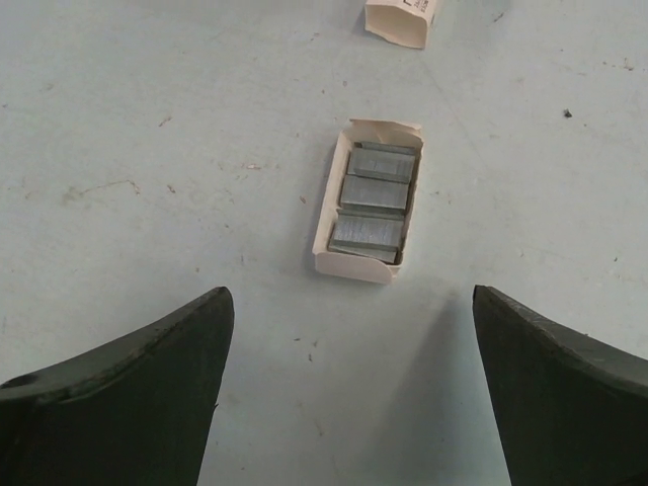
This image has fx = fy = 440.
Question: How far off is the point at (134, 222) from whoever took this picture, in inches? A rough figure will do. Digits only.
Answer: 8

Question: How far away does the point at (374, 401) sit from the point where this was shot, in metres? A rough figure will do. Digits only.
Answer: 0.15

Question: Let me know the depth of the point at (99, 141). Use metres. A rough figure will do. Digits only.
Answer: 0.22

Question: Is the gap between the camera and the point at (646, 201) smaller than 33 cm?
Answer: yes

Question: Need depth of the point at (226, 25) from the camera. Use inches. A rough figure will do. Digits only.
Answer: 9

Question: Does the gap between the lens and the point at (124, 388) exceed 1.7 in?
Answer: yes

